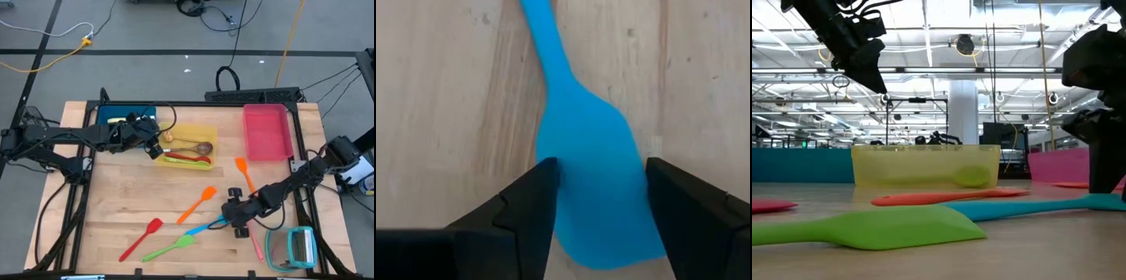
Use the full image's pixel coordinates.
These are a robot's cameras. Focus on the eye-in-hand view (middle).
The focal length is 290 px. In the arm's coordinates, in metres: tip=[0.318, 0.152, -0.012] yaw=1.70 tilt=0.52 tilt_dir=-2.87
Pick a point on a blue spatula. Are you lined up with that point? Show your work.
Blue spatula: at (592, 158)
Where the gripper would land: (600, 168)
Gap right in the image ≈ -0.003 m
Gap up in the image ≈ 0.003 m
Image right, in the arm's axes = (cos(yaw), sin(yaw)) = (cos(1.70), sin(1.70)) = (-0.129, 0.992)
Image up, in the arm's axes = (-sin(yaw), cos(yaw)) = (-0.992, -0.129)
Move = gap right · image right + gap up · image up = -0.003 · (-0.129, 0.992) + 0.003 · (-0.992, -0.129) = (-0.003, -0.003) m
New position = tip + move = (0.318, 0.152) + (-0.003, -0.003) = (0.315, 0.149) m
Length of the move = √((-0.003)² + (-0.003)²) = 0.004 m
Lined up (within 0.02 m)? 0.004 < 0.02, so yes
